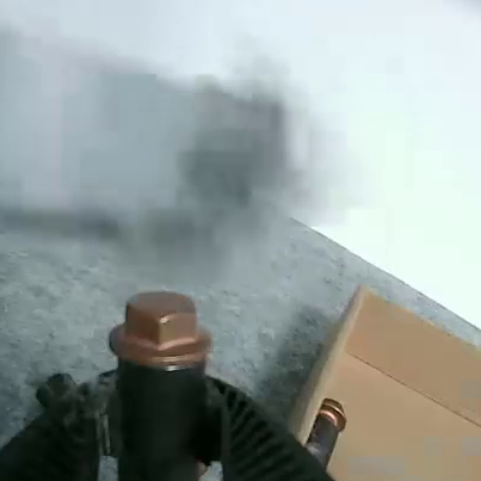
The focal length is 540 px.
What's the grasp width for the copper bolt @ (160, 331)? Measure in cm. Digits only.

1.7

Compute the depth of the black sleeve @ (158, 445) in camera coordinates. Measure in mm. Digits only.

105

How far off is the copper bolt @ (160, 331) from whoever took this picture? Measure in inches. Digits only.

3.8

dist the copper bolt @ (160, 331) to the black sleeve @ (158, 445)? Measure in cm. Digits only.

2.5

